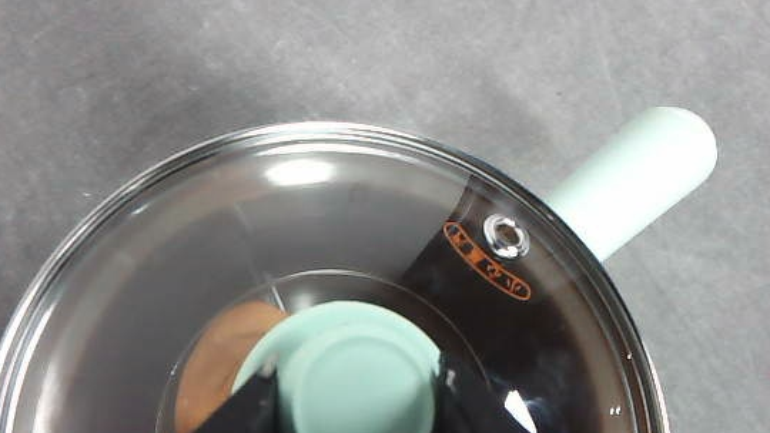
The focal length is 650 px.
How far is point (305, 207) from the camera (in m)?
0.176
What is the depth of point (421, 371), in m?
0.113
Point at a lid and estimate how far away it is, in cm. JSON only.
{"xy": [260, 225], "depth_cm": 17.6}
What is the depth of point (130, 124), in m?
0.335
